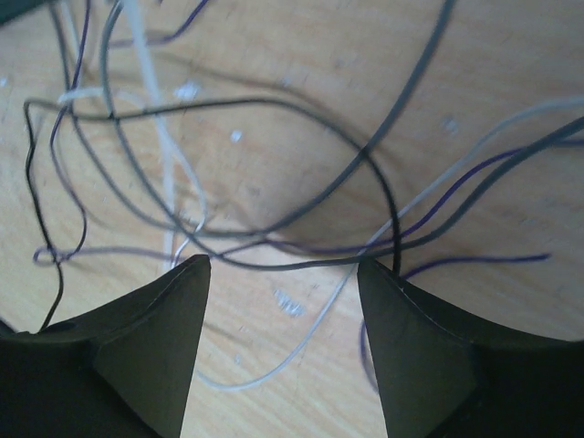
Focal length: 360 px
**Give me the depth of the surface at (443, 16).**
About 4.9 in.

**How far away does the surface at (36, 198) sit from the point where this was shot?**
About 9.9 in.

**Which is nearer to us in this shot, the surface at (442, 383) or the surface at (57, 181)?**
The surface at (442, 383).

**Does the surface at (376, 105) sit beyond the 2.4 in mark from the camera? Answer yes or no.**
Yes.

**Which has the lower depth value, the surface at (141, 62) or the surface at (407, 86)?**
The surface at (407, 86).

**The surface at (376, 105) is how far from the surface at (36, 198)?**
About 9.6 in.

